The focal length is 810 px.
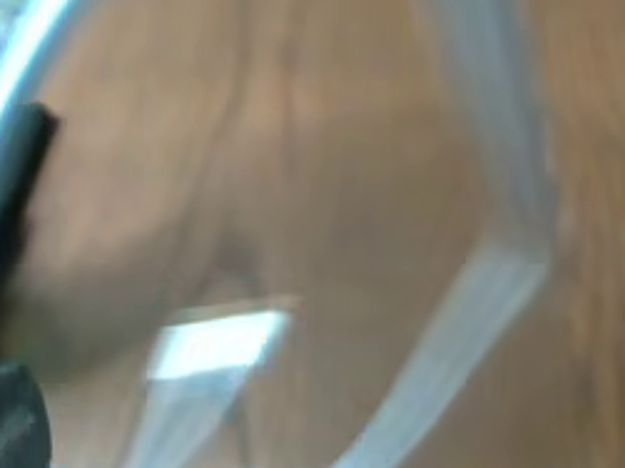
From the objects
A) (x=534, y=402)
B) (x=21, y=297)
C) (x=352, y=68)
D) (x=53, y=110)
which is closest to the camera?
(x=534, y=402)

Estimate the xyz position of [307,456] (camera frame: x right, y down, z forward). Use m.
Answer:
(-0.001, 0.122, 0.464)

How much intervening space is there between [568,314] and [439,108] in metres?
0.197

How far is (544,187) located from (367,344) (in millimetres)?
163

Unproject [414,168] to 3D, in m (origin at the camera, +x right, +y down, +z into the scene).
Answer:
(0.074, -0.047, 0.572)

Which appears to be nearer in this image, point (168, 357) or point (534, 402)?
point (534, 402)

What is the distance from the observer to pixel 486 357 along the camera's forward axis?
476 millimetres

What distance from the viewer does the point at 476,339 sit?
1.586 ft

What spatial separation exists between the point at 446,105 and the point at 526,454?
0.271 meters

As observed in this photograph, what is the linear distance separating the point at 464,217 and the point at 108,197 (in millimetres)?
265

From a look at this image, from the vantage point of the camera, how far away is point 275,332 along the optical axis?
0.517 meters

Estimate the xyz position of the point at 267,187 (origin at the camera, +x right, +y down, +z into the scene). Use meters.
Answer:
(-0.031, -0.034, 0.590)

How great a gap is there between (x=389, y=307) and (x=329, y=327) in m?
0.039

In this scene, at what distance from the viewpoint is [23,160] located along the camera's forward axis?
0.635 m

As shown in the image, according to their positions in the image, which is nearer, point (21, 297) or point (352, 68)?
point (21, 297)

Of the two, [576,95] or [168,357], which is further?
[576,95]

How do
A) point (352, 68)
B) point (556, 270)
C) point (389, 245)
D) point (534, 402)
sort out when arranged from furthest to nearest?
point (352, 68) → point (389, 245) → point (556, 270) → point (534, 402)

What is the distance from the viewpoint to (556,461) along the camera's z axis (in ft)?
1.420

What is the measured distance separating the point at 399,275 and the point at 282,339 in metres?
0.084

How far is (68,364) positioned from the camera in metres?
0.535

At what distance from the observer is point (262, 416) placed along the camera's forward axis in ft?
1.588

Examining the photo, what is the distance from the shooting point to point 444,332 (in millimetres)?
492

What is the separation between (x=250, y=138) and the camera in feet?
2.048
